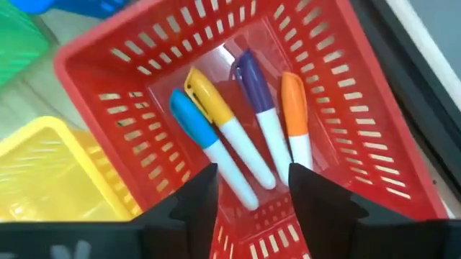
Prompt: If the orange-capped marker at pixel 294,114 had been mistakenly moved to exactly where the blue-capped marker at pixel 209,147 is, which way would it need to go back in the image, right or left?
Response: right

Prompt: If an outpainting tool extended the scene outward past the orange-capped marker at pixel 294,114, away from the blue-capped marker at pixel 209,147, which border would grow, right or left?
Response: right

